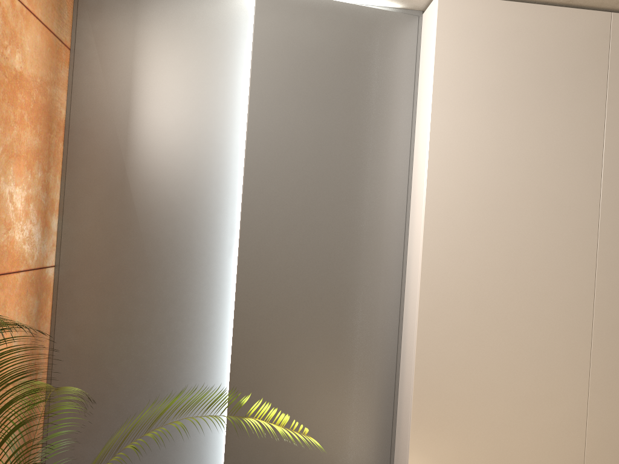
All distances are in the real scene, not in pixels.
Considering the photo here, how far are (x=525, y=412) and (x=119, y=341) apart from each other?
1829 millimetres

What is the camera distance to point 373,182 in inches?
98.1

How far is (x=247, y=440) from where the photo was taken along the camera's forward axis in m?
2.34

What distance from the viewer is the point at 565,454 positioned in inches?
93.4

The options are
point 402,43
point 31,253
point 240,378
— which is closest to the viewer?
point 31,253

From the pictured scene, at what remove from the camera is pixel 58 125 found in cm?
233

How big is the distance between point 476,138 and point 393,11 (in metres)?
0.72

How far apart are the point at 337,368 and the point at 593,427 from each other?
3.82 feet

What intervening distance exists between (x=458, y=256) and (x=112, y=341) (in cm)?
158

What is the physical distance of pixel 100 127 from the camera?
7.91 feet

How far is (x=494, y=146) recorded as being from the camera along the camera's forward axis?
7.70ft

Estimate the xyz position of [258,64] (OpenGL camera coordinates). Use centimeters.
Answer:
(-22, 73, -235)

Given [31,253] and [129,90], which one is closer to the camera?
[31,253]

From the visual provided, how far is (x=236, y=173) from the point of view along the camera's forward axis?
2463 millimetres

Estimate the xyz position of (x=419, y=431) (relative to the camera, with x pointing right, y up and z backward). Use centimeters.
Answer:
(48, -86, -231)

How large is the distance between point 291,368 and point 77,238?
3.67 ft

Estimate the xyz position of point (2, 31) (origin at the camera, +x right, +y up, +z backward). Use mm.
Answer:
(-1027, 669, -1791)

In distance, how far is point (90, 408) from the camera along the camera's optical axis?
2.40 meters

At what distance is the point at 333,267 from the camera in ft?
8.01

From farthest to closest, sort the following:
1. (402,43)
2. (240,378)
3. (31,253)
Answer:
(402,43) → (240,378) → (31,253)

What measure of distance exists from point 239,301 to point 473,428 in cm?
116

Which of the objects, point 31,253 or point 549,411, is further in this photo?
point 549,411
